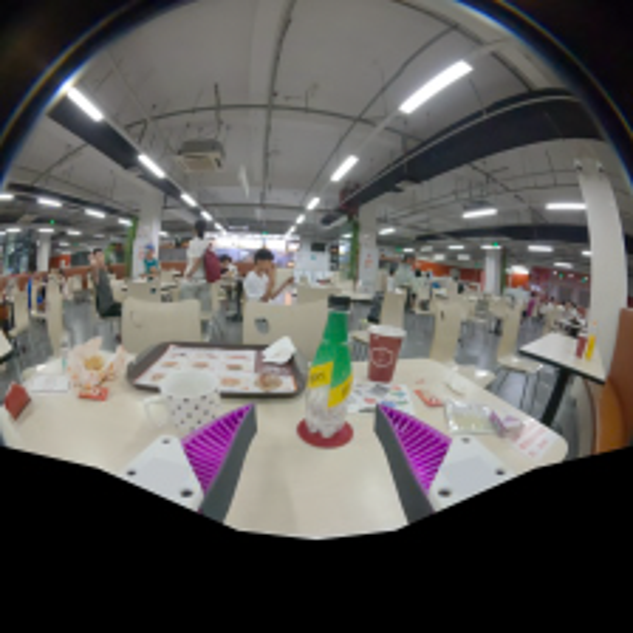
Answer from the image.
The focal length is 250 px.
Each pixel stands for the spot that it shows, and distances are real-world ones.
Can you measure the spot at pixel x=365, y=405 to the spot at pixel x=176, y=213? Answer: around 7.64 m
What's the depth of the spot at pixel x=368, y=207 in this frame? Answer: around 6.93 m
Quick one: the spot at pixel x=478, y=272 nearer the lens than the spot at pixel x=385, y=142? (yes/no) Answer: no
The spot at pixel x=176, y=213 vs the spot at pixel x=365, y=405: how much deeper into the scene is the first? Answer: around 5.47 m
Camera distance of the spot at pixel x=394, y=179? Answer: around 4.33 m
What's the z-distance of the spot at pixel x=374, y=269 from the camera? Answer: around 7.35 m
